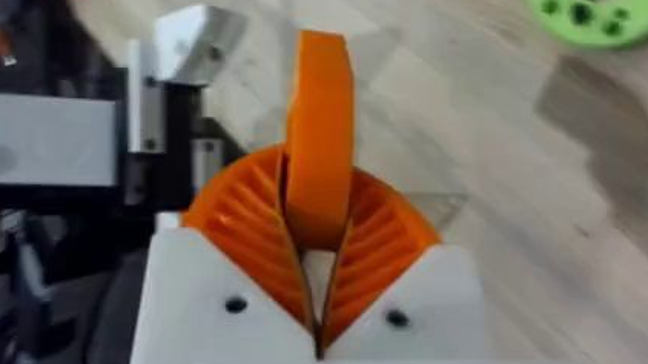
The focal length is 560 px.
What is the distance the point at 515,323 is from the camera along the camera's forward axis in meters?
0.395

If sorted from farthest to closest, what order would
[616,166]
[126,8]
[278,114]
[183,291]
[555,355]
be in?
[126,8], [278,114], [555,355], [616,166], [183,291]

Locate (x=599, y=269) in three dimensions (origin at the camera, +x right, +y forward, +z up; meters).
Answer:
(0.170, 0.353, -0.054)

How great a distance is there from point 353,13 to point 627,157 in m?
0.239

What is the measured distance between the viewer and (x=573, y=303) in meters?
0.366

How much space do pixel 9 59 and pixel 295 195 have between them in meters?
1.045

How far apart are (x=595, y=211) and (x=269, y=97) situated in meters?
0.311

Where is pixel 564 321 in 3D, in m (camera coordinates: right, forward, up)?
(0.156, 0.371, -0.090)

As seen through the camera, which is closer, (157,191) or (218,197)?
(218,197)

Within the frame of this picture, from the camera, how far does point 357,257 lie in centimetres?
16.4

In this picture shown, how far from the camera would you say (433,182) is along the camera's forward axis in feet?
1.407

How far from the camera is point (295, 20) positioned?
20.11 inches

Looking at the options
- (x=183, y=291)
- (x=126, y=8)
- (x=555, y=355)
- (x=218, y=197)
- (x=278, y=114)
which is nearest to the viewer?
(x=183, y=291)

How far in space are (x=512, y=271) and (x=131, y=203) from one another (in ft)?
0.849

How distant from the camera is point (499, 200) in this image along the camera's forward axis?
1.293ft

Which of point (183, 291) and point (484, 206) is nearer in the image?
point (183, 291)

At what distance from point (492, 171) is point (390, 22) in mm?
143

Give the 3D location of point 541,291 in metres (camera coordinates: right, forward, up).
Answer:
(0.144, 0.380, -0.072)

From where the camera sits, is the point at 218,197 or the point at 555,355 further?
the point at 555,355

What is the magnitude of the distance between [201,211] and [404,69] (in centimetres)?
30.1

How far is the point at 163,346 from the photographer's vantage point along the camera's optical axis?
0.131 m

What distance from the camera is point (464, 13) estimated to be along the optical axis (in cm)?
39.6

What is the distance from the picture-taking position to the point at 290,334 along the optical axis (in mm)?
136
